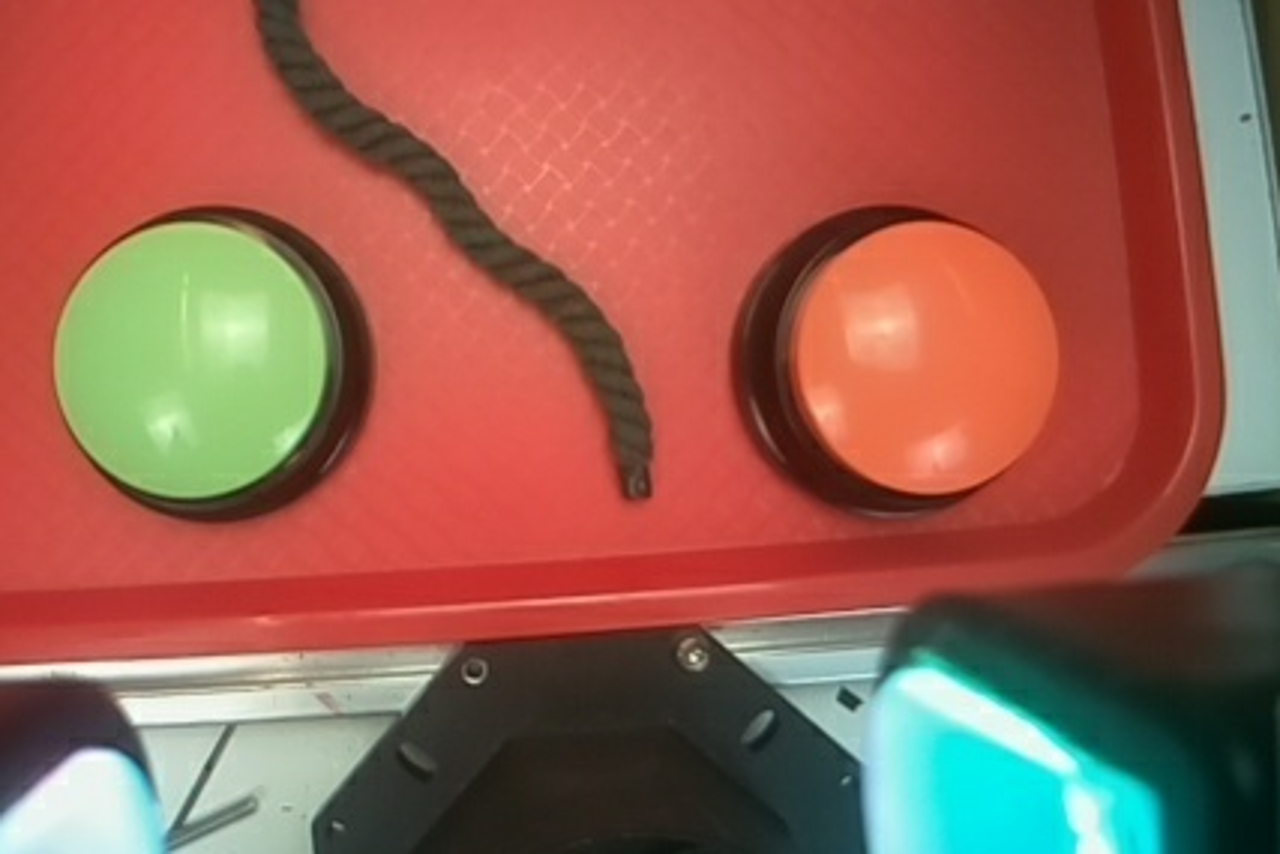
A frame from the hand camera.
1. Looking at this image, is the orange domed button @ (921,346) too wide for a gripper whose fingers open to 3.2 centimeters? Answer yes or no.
Yes
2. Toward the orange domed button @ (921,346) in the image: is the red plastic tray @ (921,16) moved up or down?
down
